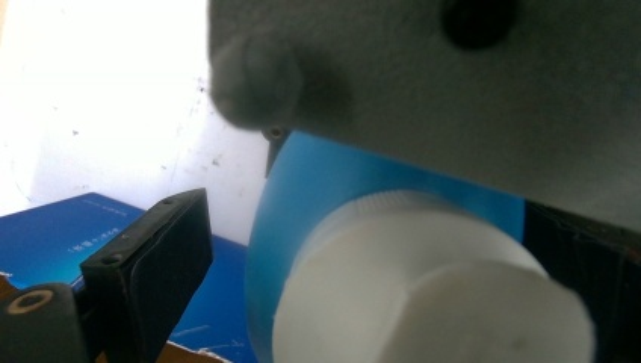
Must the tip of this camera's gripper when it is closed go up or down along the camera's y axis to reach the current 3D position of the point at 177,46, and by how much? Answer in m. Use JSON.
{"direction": "up", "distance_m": 0.144}

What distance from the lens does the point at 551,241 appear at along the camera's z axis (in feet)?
0.241

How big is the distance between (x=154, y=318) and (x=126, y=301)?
0.012m

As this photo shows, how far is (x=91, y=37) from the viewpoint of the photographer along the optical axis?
0.331m

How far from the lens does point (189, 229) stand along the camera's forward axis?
9.1 centimetres

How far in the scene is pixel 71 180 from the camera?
36.4cm

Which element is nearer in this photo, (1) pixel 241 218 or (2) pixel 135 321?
(2) pixel 135 321

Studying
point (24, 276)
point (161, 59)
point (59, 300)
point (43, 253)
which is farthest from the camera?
point (161, 59)

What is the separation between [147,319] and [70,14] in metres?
0.388

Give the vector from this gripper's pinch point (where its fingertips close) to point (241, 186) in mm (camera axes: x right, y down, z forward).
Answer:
(-96, -2, 242)

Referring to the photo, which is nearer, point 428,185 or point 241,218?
point 428,185

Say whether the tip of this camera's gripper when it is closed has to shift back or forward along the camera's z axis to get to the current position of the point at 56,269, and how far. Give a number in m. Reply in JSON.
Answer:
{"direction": "forward", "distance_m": 0.120}

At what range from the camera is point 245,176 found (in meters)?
0.353

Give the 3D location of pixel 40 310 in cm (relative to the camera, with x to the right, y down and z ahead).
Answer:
(-5.0, 2.3, 5.8)

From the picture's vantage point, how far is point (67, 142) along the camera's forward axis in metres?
0.355

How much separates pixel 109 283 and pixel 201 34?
1.051ft

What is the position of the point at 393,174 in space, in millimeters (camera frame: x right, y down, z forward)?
(16, -2, 70)

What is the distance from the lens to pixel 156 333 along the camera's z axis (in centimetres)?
7.5

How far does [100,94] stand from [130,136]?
5.2 centimetres

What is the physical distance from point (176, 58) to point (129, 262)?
31.9 cm

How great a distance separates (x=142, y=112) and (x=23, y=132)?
0.138 metres

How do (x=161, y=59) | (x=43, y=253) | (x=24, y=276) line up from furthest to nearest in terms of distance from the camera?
(x=161, y=59) > (x=43, y=253) > (x=24, y=276)

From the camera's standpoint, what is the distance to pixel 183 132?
0.346 meters

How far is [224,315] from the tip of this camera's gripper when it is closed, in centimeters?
18.8

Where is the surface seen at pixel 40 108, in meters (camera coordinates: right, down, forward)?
(-0.301, -0.079, 0.349)

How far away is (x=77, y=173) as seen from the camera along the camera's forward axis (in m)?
0.362

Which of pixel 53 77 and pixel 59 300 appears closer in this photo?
pixel 59 300
